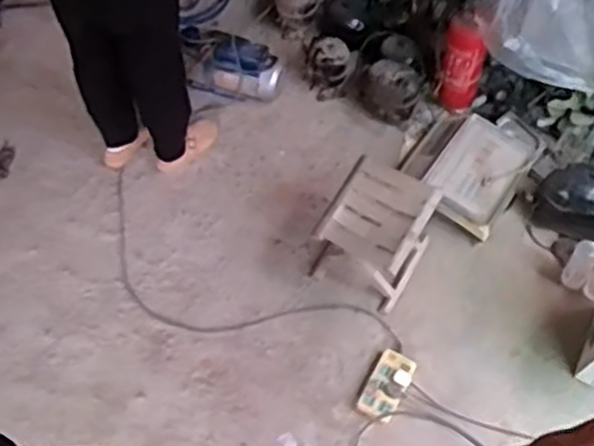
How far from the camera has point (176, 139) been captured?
2097mm

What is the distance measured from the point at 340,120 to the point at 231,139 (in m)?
0.341

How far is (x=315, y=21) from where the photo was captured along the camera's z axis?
90.73 inches

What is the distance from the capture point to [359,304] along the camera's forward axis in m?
1.971

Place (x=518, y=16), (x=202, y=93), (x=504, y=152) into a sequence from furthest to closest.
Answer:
(x=202, y=93), (x=504, y=152), (x=518, y=16)

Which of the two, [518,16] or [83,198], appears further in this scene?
[83,198]

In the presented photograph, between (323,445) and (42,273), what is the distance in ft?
2.968

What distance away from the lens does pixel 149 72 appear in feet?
6.498

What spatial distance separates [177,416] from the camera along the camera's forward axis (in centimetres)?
195.4

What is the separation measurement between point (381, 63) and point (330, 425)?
1036 millimetres

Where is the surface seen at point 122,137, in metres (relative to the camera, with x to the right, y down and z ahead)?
(-0.509, -0.250, 2.091)

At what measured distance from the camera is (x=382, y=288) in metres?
1.971

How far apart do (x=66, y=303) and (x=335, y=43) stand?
1107 millimetres

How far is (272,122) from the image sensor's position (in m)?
2.224

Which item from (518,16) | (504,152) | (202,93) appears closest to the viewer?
(518,16)

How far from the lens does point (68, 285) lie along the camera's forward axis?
203.5 centimetres

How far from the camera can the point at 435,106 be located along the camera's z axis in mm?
2185

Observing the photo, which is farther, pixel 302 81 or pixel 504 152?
pixel 302 81

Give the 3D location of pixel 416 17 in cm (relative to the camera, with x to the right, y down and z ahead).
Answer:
(39.5, -67.8, 238.5)

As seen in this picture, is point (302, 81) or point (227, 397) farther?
point (302, 81)

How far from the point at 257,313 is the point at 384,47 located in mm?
896

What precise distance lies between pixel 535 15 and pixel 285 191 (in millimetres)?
817

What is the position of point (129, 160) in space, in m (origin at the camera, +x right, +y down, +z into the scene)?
(-0.494, -0.185, 2.118)
